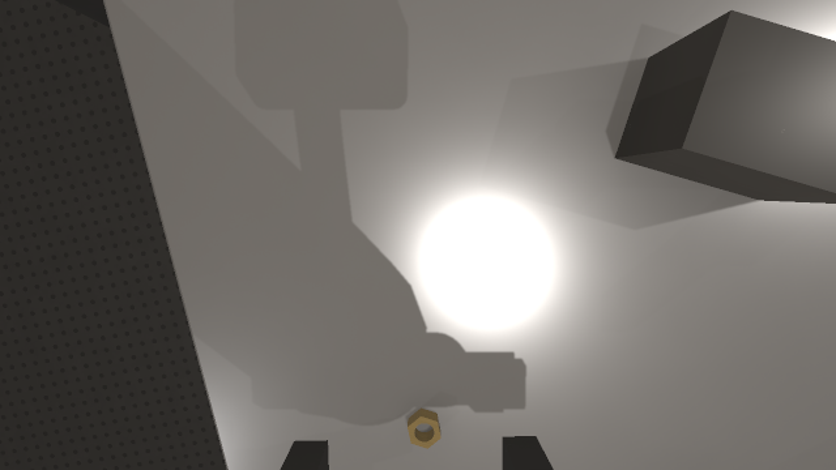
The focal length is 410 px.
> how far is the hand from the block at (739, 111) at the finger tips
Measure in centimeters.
15 centimeters
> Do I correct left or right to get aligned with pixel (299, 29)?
left
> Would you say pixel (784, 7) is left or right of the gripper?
right
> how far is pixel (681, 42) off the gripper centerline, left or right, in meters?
right: 0.09 meters
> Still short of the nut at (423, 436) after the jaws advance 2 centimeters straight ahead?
yes
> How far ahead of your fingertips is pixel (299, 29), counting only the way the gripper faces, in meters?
0.03 meters
